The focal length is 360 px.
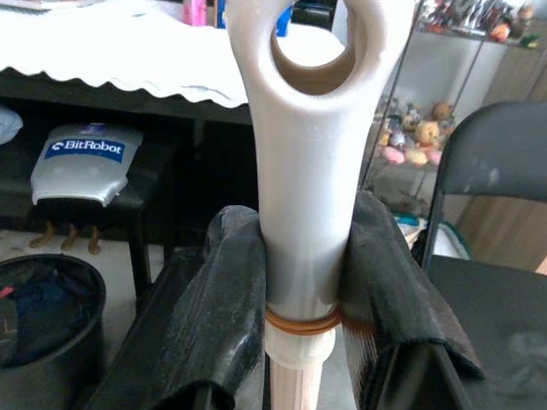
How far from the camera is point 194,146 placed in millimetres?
919

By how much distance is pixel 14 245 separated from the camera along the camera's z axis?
1.138 metres

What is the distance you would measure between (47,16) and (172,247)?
2.174ft

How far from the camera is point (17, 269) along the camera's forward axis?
726 mm

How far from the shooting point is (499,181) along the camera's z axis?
26.04 inches

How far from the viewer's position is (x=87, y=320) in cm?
69.4

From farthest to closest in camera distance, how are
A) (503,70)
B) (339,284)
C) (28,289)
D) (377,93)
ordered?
(503,70), (28,289), (339,284), (377,93)

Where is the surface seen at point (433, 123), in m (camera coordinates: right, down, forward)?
(0.507, -0.258, 1.132)

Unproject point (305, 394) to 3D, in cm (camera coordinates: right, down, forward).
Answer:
(1.1, 6.7, 12.6)

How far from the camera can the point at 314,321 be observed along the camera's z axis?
93mm

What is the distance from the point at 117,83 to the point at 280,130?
2.113 feet

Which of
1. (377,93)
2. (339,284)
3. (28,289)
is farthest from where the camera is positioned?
(28,289)

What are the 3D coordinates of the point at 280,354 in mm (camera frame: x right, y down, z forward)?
(2, 44, 107)

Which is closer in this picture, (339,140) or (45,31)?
(339,140)

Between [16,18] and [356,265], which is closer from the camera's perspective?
[356,265]

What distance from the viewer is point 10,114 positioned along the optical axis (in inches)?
29.41

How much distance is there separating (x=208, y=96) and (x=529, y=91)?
0.889m

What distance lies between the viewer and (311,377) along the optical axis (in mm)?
120

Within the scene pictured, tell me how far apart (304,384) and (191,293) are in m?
0.075

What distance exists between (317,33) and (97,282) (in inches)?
26.82

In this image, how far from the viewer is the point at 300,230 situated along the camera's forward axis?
0.073 metres

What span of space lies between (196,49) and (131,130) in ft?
0.943

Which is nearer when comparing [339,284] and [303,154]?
[303,154]
